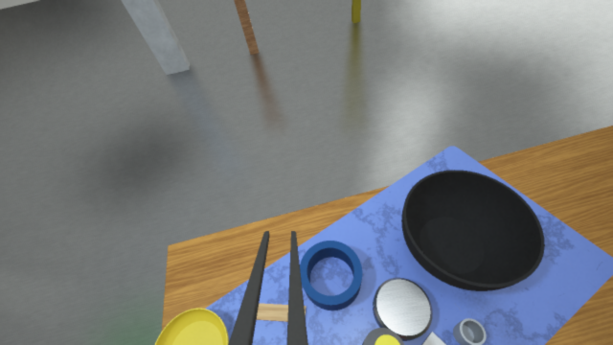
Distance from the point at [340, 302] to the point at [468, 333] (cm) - 19.3 cm
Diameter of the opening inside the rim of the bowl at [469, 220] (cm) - 18.2 cm
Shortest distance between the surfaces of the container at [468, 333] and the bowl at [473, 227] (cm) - 3.7 cm
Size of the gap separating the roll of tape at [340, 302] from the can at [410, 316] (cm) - 2.5 cm
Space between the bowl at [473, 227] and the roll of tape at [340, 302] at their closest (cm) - 7.9 cm
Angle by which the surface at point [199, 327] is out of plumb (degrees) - 90 degrees
